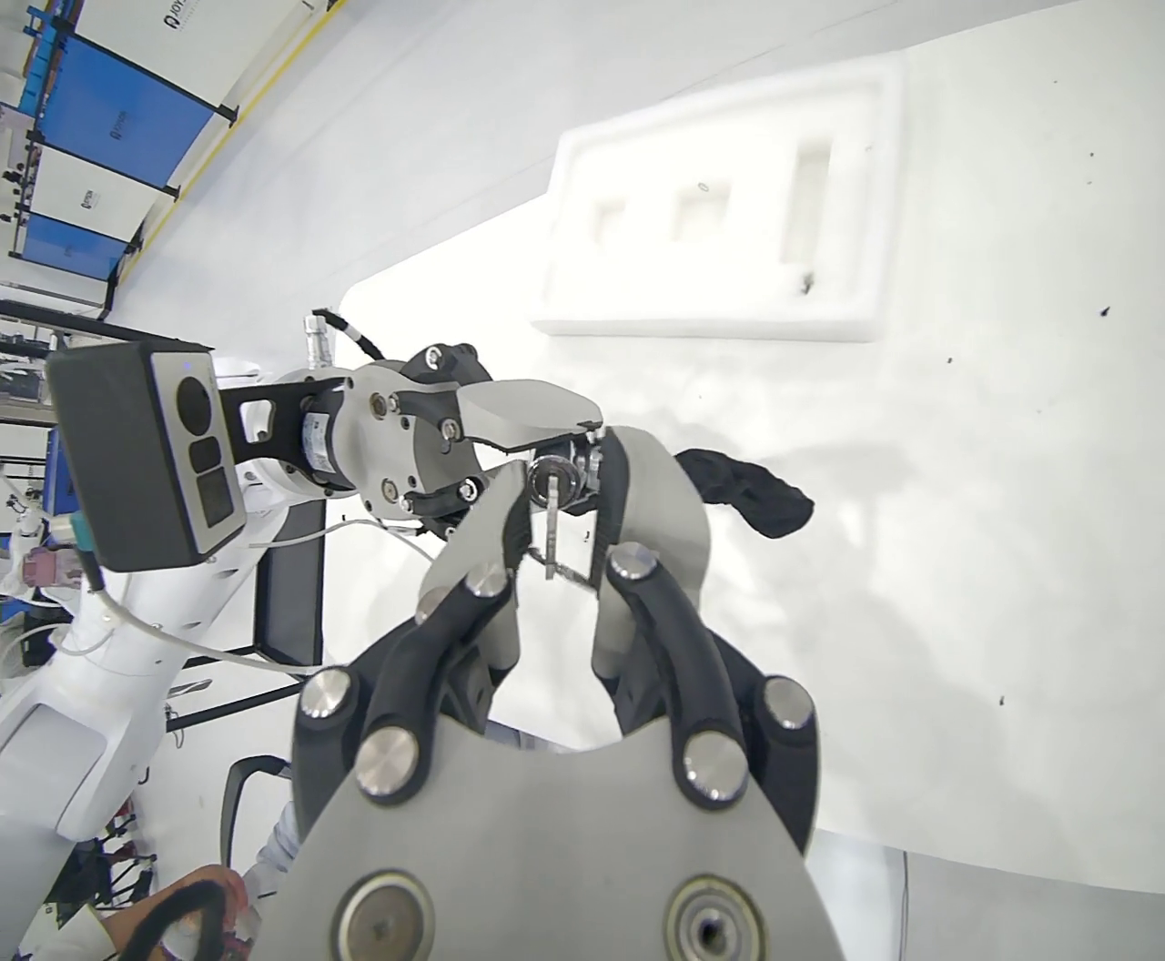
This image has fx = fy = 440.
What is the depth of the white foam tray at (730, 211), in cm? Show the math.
Physical span ≈ 21.5 cm
Edge pixels: (715, 336), (721, 89)
Apparent span = √((721 - 715)² + (336 - 89)²) = 247 px
Distance = focal length × physical span / apparent span = 440 × 21.5 / 247 = 38.3 cm
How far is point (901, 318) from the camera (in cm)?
30.8
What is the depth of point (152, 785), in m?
2.150
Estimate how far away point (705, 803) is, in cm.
5.2
